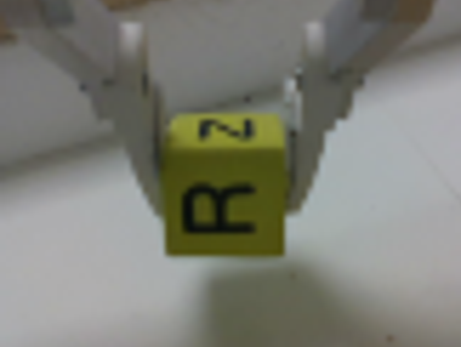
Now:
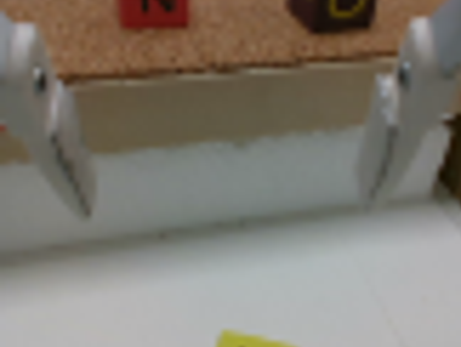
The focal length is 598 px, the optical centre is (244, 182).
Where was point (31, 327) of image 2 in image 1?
[11, 240]
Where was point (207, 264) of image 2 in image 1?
hidden
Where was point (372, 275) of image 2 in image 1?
[411, 125]
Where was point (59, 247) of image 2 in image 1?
[43, 156]
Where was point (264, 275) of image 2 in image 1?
hidden
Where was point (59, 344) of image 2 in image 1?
[42, 252]
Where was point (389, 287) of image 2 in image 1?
[434, 133]
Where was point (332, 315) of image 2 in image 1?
[363, 175]
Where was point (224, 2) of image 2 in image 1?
out of view
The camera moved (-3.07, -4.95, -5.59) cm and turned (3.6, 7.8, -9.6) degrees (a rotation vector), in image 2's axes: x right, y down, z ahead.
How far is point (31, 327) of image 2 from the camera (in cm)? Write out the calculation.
Same point in image 1: (11, 240)
Lens distortion: small
Corrected for the turn = (11, 240) rotated by (-3.6, -7.8, 9.6) degrees = (-101, 233)
Disparity in x = -101 − 31 = -132 px
Pixels from centre = -101 − 244 = -345 px
Depth = (focal length × move right − pixels from centre × move ahead) ÷ disparity = (598 × (-3.07) − (-345) × (-5.59)) ÷ (-132) = (-1835.86 − 1928.55) ÷ (-132) = -3764.41 ÷ (-132) = 28.5 cm
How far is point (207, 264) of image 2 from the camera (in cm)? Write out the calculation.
Same point in image 1: hidden, so can't triangulate
Estimated depth ≈ 32.4 cm
